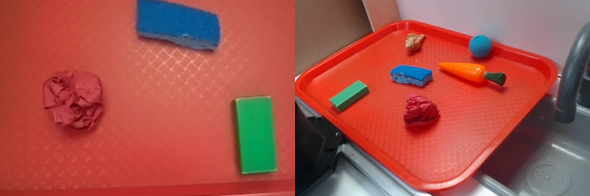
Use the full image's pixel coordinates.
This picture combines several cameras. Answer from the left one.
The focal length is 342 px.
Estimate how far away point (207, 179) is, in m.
0.269
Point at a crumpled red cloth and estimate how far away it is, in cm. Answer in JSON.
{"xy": [74, 101], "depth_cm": 25.8}
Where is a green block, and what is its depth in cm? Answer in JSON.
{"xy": [253, 135], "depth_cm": 26.0}
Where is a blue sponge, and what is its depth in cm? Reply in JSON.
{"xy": [176, 22], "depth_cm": 26.9}
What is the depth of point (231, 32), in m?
0.276
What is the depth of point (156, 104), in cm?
27.3
